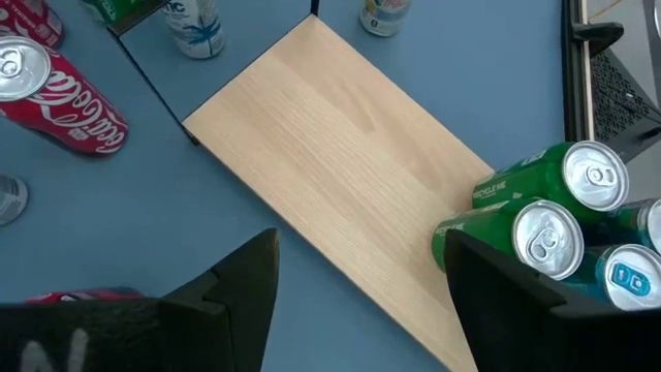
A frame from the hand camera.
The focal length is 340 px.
end effector lateral offset to the bare board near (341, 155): left 4 mm
the bare board depth value: 345 mm
